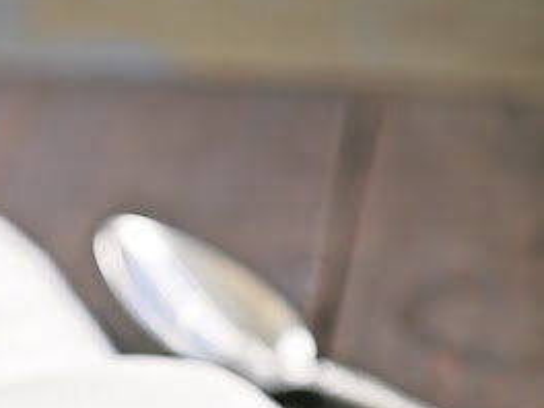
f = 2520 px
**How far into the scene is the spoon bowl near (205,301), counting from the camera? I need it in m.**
0.644m, roughly.

